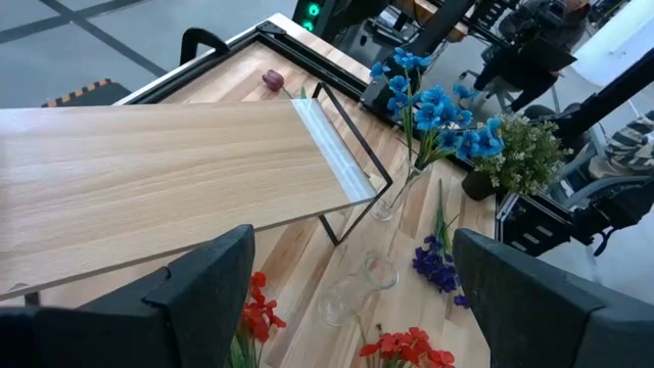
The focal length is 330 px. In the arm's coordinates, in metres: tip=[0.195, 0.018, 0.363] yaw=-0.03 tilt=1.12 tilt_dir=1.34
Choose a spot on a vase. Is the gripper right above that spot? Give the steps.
Vase: pixel (343, 297)
Going straight down, the gripper lands: below the image
Offset right in the image ≈ 0.148 m
Offset up in the image ≈ 0.141 m
Image right, in the arm's axes = (cos(yaw), sin(yaw)) = (cos(-0.03), sin(-0.03)) = (1.000, -0.030)
Image up, in the arm's axes = (-sin(yaw), cos(yaw)) = (0.030, 1.000)
Move = offset right × image right + offset up × image up = 0.148 × (1.000, -0.030) + 0.141 × (0.030, 1.000) = (0.152, 0.137) m
New position = tip + move = (0.195, 0.018) + (0.152, 0.137) = (0.347, 0.155) m
Length of the move = √(0.152² + 0.137²) = 0.205 m
Lined up (within 0.02 m)? 0.205 ≥ 0.02, so no
